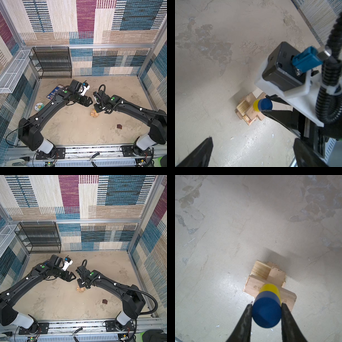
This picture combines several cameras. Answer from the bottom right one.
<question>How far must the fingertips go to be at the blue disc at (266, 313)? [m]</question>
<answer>0.003</answer>
